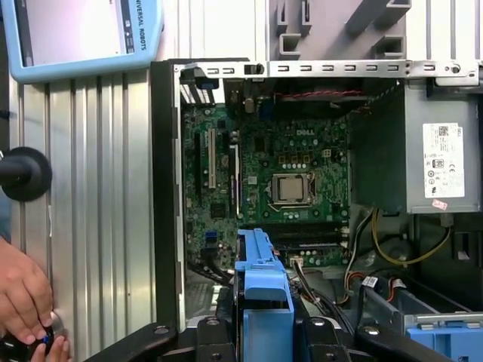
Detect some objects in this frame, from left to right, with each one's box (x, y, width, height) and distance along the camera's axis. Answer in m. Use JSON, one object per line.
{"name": "black round knob", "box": [0, 147, 52, 55], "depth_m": 0.435}
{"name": "blue teach pendant", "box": [0, 0, 164, 84], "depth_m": 0.428}
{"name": "green computer motherboard", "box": [183, 105, 166, 163], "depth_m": 0.443}

